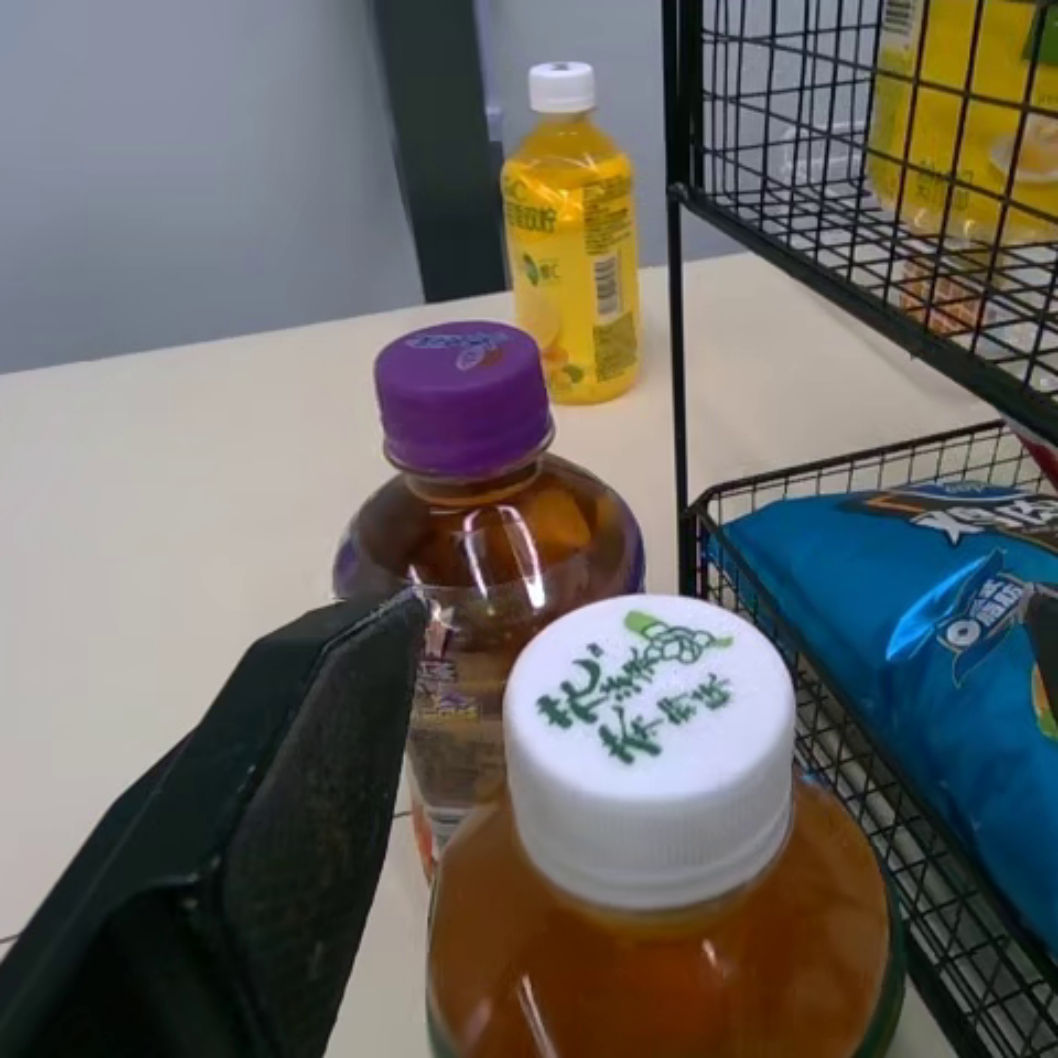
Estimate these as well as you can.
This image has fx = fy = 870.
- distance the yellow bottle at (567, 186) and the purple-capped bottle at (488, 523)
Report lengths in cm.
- 27.9cm or so.
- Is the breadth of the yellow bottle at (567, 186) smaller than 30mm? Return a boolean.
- false
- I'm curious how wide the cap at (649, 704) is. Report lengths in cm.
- Maybe 2.7cm.
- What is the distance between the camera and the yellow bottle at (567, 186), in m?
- Its depth is about 0.387m.
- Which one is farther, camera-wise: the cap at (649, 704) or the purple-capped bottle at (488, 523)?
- The purple-capped bottle, I'd say.
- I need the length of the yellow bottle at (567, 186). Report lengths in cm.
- Roughly 15.5cm.
